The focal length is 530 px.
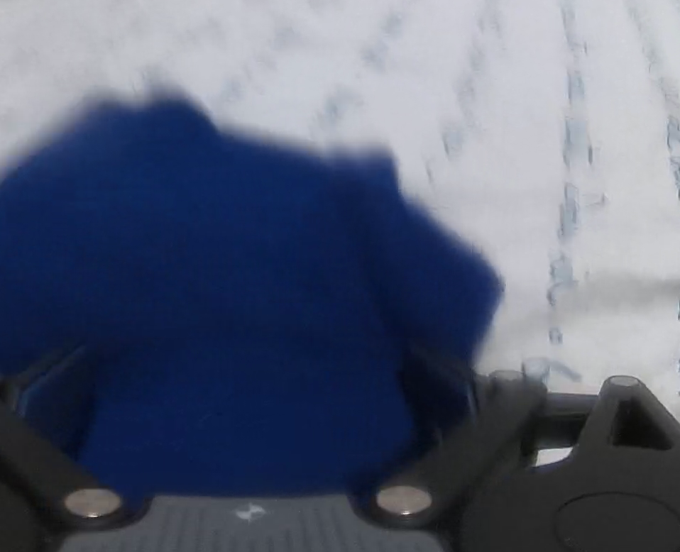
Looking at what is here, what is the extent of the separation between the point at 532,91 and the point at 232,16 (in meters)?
0.235

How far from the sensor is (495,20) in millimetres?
355

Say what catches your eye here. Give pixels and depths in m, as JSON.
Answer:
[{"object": "blue garment", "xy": [186, 279], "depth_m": 0.177}, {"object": "sheet", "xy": [612, 102], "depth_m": 0.285}]

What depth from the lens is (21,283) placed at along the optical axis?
16.8 centimetres

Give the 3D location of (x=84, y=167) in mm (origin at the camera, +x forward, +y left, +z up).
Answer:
(209, 112, 47)

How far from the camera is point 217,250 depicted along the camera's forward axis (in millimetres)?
182

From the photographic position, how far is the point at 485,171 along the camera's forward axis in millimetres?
247

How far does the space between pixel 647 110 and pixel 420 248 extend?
0.215 metres

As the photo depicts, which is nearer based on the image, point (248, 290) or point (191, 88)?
point (248, 290)

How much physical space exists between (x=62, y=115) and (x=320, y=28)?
7.59 inches

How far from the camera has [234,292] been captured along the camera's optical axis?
0.576ft

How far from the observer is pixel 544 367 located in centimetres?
18.0

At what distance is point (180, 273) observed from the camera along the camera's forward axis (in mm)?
177

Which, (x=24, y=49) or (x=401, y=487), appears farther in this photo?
(x=24, y=49)

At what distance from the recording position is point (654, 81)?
301 millimetres

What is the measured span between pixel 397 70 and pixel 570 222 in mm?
151

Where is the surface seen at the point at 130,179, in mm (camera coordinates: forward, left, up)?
(203, 86, 40)

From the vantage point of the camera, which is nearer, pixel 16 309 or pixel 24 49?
pixel 16 309
